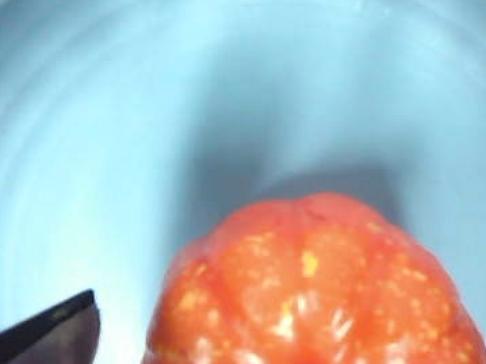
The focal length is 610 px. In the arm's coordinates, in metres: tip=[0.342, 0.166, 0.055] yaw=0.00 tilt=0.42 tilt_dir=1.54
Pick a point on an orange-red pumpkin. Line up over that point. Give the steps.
Orange-red pumpkin: at (313, 353)
Spot straight below the gripper: (315, 306)
Gap right in the image ≈ 0.000 m
Gap up in the image ≈ -0.007 m
Image right, in the arm's axes = (cos(yaw), sin(yaw)) = (cos(0.00), sin(0.00)) = (1.000, 0.000)
Image up, in the arm's axes = (-sin(yaw), cos(yaw)) = (0.000, 1.000)
Move = gap right * image right + gap up * image up = 0.000 * (1.000, 0.000) + (-0.007) * (0.000, 1.000) = (0.000, -0.007) m
Goal = tip + move = (0.342, 0.166) + (0.000, -0.007) = (0.342, 0.159) m
Distance to move = sqrt(0.000^2 + (-0.007)^2) = 0.007 m
Already lined up (within 0.02 m)? 0.007 < 0.02, so yes
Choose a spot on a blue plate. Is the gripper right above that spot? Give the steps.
Blue plate: at (278, 42)
Spot straight below the gripper: (315, 306)
Gap right in the image ≈ -0.010 m
Gap up in the image ≈ 0.069 m
Image right, in the arm's axes = (cos(yaw), sin(yaw)) = (cos(0.00), sin(0.00)) = (1.000, 0.000)
Image up, in the arm's axes = (-sin(yaw), cos(yaw)) = (0.000, 1.000)
Move = gap right * image right + gap up * image up = -0.010 * (1.000, 0.000) + 0.069 * (0.000, 1.000) = (-0.010, 0.069) m
Goal = tip + move = (0.342, 0.166) + (-0.010, 0.069) = (0.332, 0.235) m
Distance to move = sqrt((-0.010)^2 + 0.069^2) = 0.070 m
Lined up (within 0.02 m)? 0.070 >= 0.02, so no
